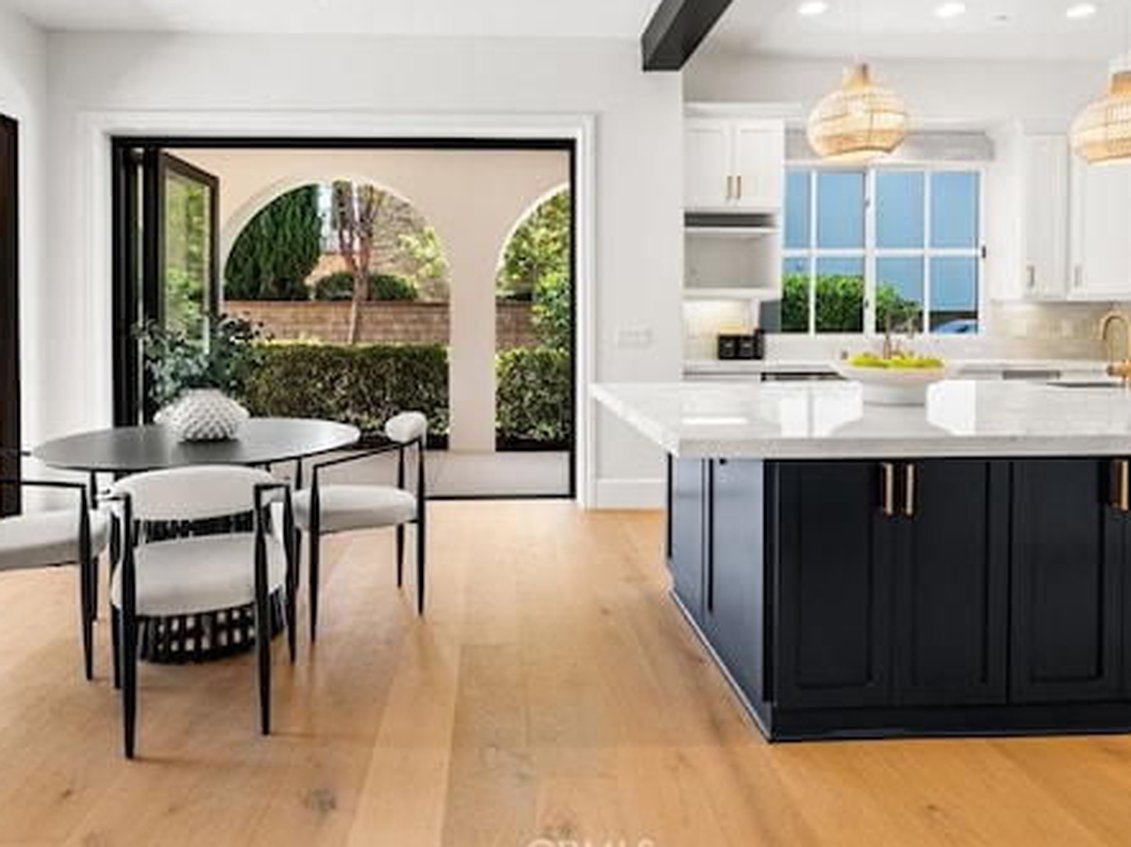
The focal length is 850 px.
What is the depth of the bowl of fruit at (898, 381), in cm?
267.2
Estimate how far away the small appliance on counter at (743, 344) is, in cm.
532.0
